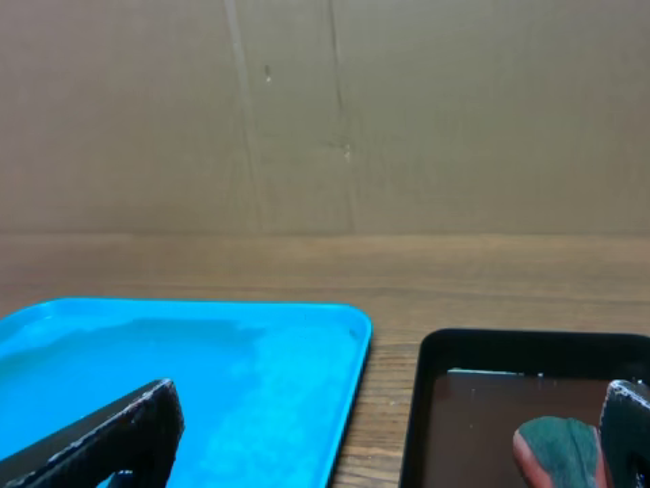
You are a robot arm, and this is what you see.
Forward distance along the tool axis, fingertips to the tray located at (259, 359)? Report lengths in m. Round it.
Approx. 0.25 metres
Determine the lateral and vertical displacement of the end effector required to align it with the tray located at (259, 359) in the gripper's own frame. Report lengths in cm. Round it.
Left by 12 centimetres, down by 19 centimetres
